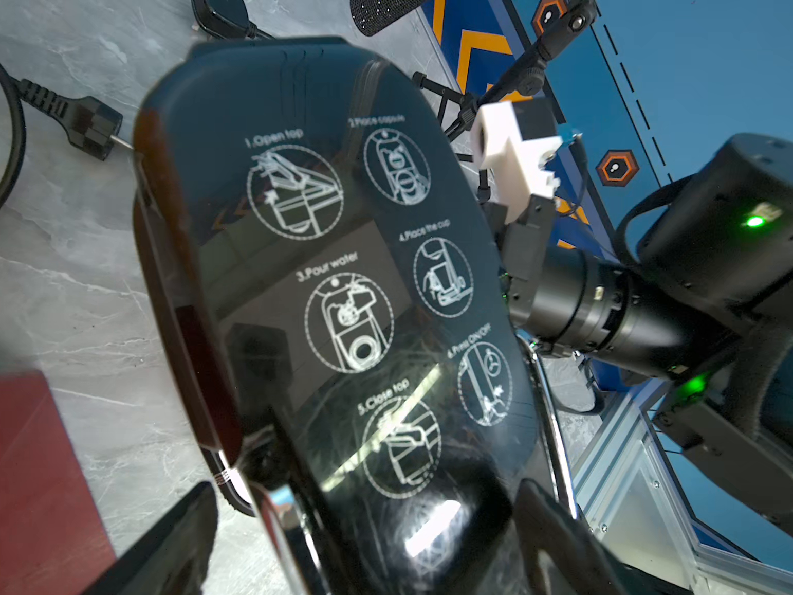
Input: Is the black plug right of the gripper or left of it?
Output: left
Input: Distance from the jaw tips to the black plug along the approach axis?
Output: 21 centimetres
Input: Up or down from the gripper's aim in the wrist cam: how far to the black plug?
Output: 8 centimetres up
